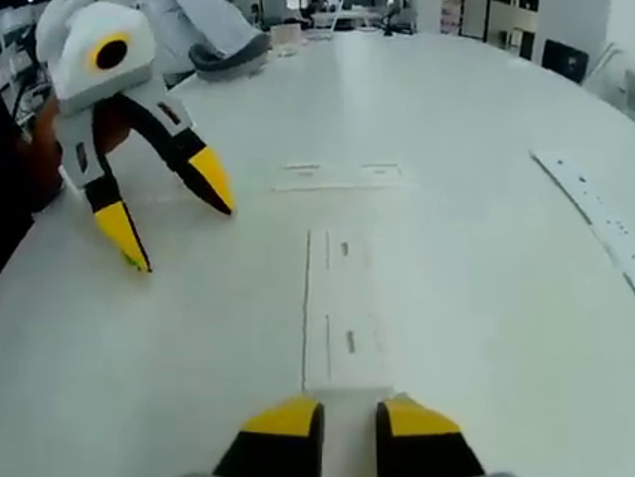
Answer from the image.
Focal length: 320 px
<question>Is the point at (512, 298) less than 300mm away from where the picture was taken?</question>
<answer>yes</answer>
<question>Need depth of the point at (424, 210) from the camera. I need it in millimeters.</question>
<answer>208mm</answer>
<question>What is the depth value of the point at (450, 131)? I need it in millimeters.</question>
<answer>307mm</answer>
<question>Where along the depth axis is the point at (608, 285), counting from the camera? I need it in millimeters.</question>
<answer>142mm</answer>
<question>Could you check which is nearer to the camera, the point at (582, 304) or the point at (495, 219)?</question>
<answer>the point at (582, 304)</answer>
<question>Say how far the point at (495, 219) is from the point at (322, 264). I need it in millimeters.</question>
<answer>127mm</answer>
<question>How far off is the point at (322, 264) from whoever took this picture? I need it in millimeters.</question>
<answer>178mm</answer>
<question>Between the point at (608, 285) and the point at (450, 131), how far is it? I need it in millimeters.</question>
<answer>228mm</answer>
